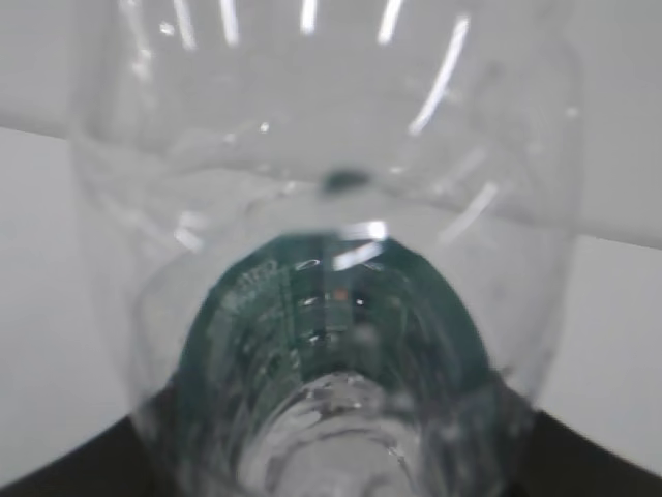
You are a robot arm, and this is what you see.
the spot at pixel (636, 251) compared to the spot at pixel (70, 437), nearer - The spot at pixel (70, 437)
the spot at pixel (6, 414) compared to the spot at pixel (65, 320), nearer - The spot at pixel (6, 414)
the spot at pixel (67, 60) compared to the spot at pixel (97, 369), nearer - The spot at pixel (97, 369)
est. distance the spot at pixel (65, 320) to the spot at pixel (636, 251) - 481 millimeters
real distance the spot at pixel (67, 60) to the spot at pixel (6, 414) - 306 millimeters
